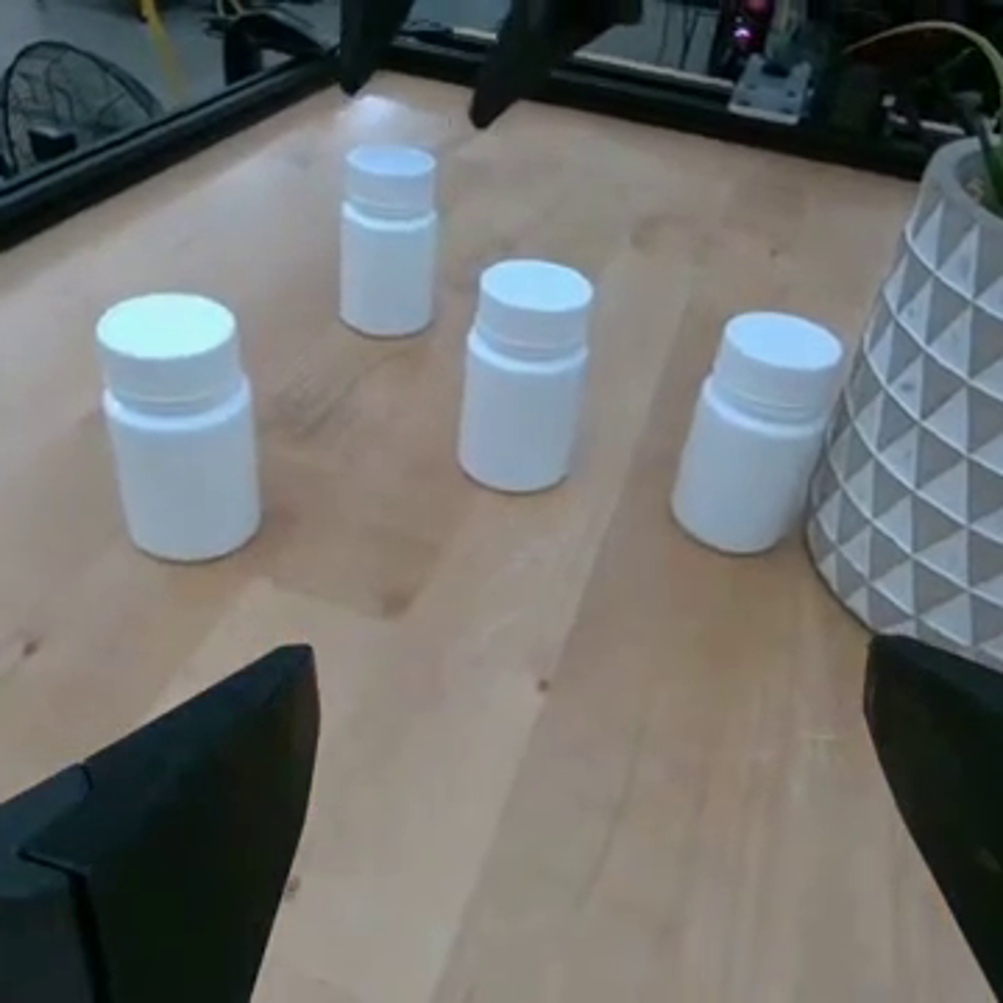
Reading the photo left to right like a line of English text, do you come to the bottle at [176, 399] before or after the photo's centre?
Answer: before
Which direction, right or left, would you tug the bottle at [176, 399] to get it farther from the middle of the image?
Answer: left
